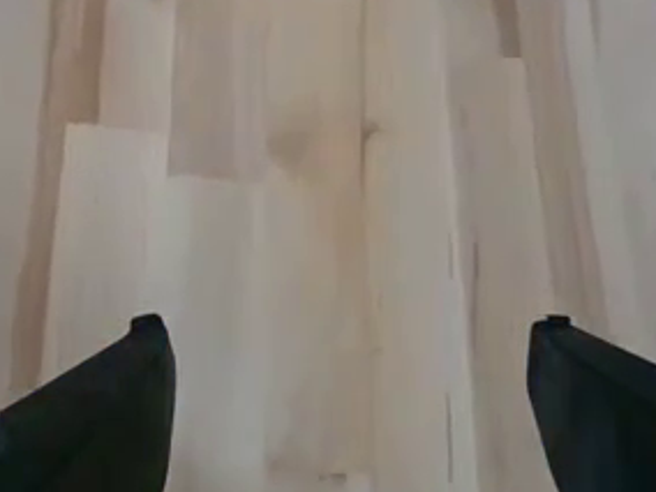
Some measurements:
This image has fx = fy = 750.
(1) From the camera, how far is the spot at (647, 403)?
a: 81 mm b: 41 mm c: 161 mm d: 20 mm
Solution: a
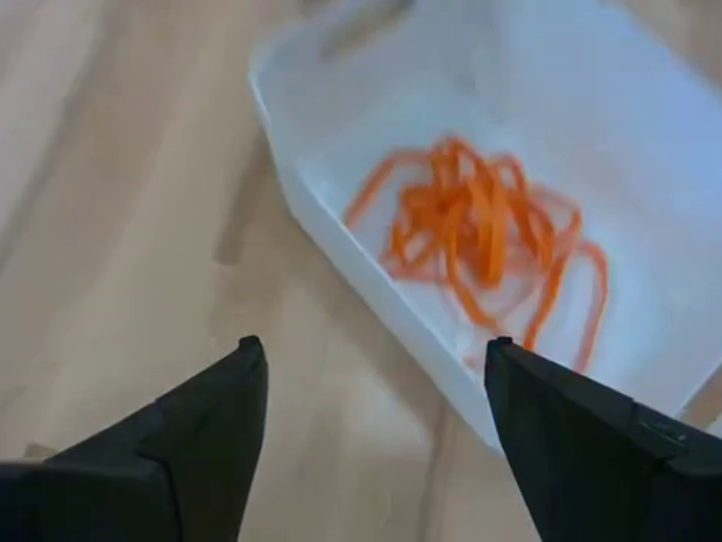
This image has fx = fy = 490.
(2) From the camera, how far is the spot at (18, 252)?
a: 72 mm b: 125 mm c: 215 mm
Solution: c
